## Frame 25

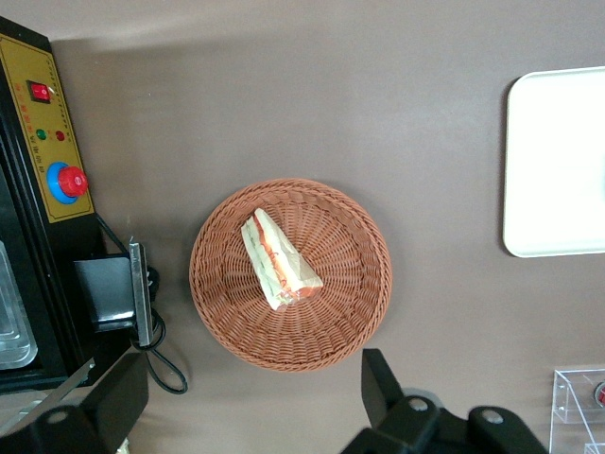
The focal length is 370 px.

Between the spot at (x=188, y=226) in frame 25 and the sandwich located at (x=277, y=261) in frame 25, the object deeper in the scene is the spot at (x=188, y=226) in frame 25.
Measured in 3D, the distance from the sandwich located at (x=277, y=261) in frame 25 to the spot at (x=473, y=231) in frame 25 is 0.307 metres.
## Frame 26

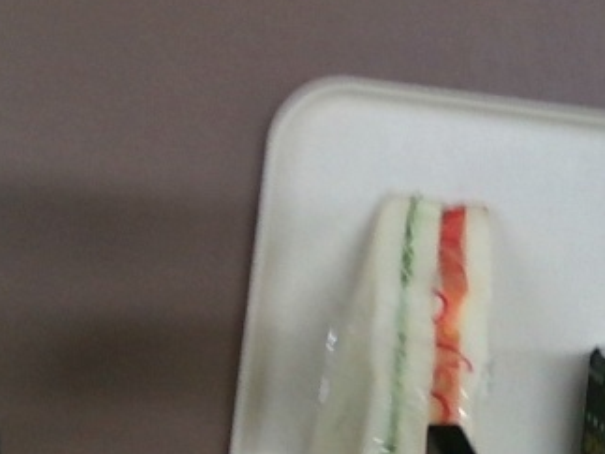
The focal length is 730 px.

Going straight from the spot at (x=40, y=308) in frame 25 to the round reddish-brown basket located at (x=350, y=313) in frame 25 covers 0.411 metres.
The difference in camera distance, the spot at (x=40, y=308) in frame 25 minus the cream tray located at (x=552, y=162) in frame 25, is -0.094 metres.
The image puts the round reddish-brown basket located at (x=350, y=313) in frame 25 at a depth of 0.572 metres.
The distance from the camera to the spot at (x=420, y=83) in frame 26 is 0.330 metres.
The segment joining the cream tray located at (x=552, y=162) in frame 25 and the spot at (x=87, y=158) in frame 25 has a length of 0.692 metres.
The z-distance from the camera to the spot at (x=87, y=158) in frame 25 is 0.557 metres.
